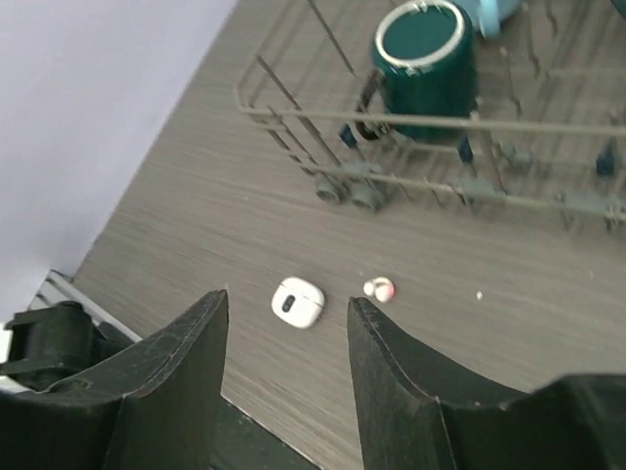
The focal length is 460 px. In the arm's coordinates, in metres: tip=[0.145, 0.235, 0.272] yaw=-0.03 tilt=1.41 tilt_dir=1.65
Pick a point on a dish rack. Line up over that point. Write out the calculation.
Dish rack: at (599, 84)
Where the gripper would land: (477, 421)
Gap right in the image ≈ 0.151 m
Gap up in the image ≈ 0.260 m
Image right, in the arm's axes = (cos(yaw), sin(yaw)) = (cos(-0.03), sin(-0.03)) = (1.000, -0.030)
Image up, in the arm's axes = (-sin(yaw), cos(yaw)) = (0.030, 1.000)
Move = gap right · image right + gap up · image up = 0.151 · (1.000, -0.030) + 0.260 · (0.030, 1.000) = (0.159, 0.255) m
New position = tip + move = (0.145, 0.235) + (0.159, 0.255) = (0.304, 0.490) m
Length of the move = √(0.159² + 0.255²) = 0.301 m
Lined up already (within 0.02 m)? 0.301 ≥ 0.02, so no
